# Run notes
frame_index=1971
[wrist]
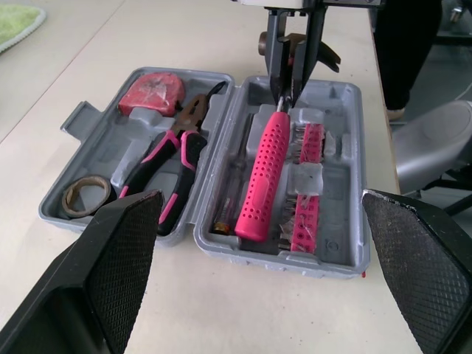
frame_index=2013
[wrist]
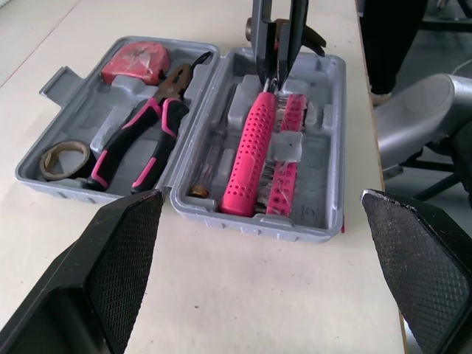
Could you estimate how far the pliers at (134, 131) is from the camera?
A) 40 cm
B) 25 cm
B

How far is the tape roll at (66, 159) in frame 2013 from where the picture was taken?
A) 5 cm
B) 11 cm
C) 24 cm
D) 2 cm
C

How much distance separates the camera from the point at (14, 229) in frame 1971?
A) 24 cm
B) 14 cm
A

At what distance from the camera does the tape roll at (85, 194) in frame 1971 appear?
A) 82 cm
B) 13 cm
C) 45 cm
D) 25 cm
D

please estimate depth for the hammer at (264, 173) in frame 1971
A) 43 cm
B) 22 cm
B

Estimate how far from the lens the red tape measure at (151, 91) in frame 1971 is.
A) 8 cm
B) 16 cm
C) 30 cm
C

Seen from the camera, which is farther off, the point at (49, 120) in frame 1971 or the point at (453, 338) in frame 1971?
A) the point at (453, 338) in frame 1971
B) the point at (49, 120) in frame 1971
B

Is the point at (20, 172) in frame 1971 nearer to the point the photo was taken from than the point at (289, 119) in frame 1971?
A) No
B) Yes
A

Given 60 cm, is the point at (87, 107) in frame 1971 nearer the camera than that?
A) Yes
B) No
A

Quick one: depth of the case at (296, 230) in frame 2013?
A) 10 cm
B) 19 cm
B

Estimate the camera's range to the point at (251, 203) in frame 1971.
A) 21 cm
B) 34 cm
A

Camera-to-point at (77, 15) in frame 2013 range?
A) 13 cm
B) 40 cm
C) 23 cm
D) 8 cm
B

